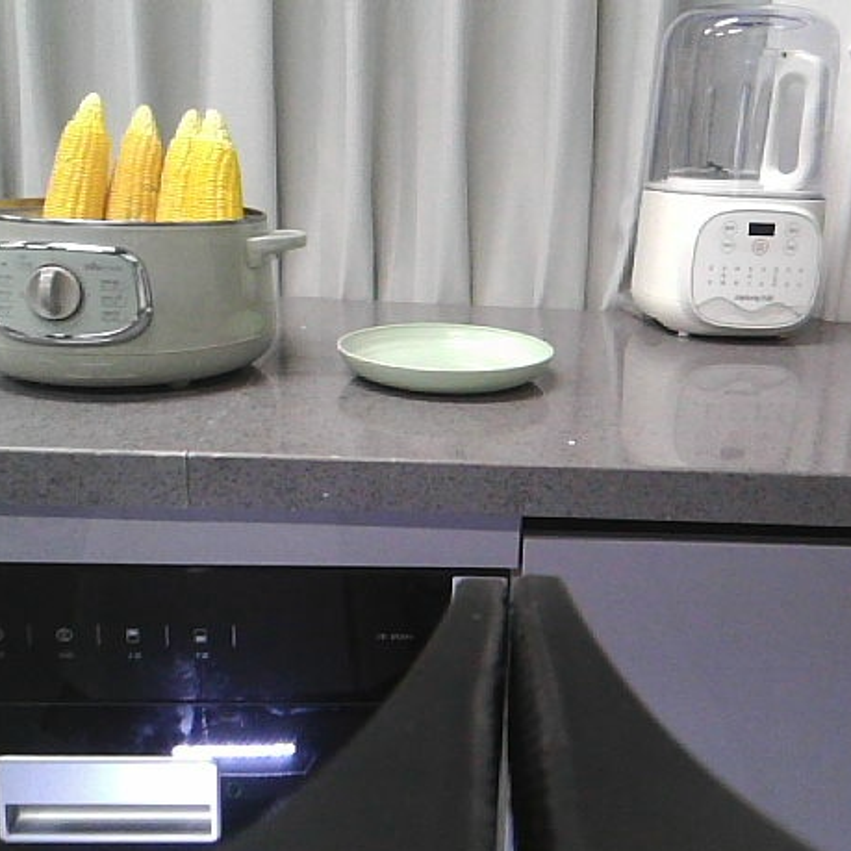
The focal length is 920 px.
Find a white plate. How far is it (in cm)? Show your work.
Pixel: (412, 343)
Opposite edges: (343, 357), (551, 357)
Apparent size = 551 - 343 = 208 px
Real size ≈ 18.8 cm
Distance from the camera = focal length · real size / apparent size = 920 · 18.8 / 208 = 83.2 cm
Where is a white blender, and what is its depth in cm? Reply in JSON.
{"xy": [729, 223], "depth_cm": 101.9}
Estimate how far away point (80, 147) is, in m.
0.811
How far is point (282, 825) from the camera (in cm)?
6.7
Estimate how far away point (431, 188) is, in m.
1.190
